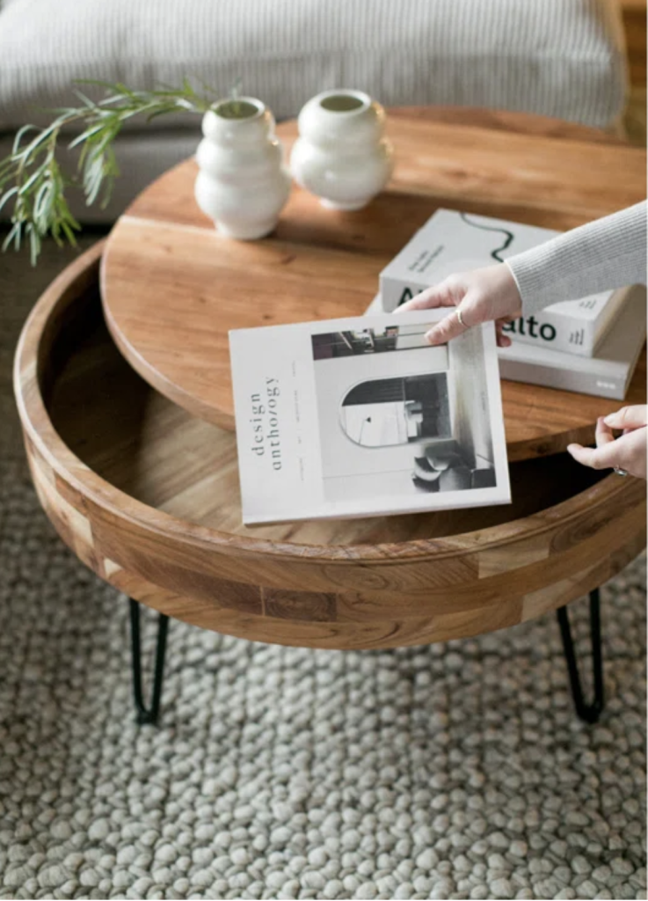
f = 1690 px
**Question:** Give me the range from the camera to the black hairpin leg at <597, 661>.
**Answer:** Its depth is about 2.12 meters.

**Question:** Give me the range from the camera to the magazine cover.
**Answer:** Its depth is about 1.80 meters.

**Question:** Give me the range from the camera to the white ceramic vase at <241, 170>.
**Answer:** Its depth is about 2.12 meters.

